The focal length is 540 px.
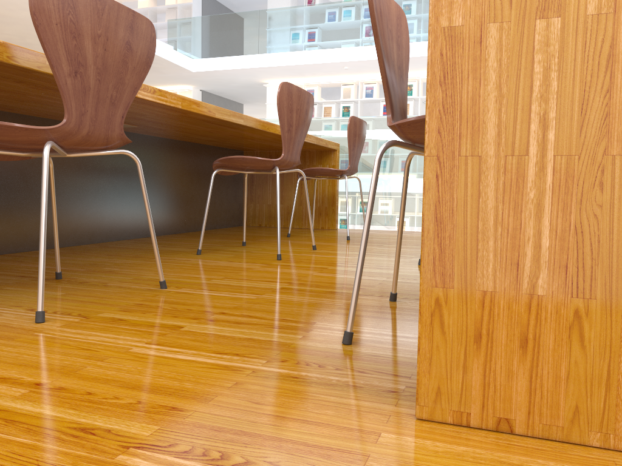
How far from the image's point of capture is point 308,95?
7.55 ft

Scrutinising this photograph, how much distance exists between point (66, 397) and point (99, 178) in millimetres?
2077

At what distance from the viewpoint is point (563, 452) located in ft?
1.85

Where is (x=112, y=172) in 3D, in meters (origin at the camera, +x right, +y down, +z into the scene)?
(-0.98, -0.30, 2.67)

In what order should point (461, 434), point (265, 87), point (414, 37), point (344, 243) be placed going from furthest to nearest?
1. point (265, 87)
2. point (414, 37)
3. point (344, 243)
4. point (461, 434)

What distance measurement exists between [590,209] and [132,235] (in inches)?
102

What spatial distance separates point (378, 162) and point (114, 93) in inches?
27.1

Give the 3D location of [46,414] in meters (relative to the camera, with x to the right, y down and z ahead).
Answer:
(-0.31, 0.21, 0.64)

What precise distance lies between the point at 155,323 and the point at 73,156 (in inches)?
19.4

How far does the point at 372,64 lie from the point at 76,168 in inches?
278

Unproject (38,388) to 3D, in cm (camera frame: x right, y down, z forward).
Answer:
(-36, 21, 72)

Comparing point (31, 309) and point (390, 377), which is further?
point (31, 309)

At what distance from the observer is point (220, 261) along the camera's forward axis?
2010mm

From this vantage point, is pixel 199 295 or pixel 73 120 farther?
pixel 199 295

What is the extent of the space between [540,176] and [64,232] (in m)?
2.26

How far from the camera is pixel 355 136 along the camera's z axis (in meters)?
3.07

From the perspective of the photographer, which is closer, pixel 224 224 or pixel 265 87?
pixel 224 224

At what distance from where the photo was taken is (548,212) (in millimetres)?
575

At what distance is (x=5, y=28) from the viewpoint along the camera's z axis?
7.76 metres

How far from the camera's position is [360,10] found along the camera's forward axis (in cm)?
854

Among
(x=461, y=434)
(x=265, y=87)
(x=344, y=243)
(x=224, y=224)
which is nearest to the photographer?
(x=461, y=434)

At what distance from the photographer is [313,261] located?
6.75 feet

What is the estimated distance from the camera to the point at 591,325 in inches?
22.4
